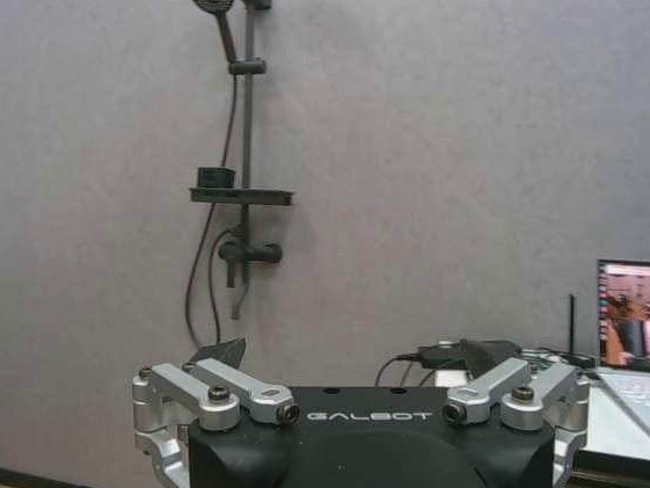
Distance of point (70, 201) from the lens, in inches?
Roughly 60.6 in
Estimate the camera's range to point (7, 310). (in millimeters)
Roughly 1651 mm
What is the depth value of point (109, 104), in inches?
Roughly 57.8 in
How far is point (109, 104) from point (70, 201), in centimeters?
Roughly 35.5 cm
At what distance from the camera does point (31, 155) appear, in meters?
Roughly 1.568 m
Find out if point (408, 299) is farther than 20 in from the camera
Yes
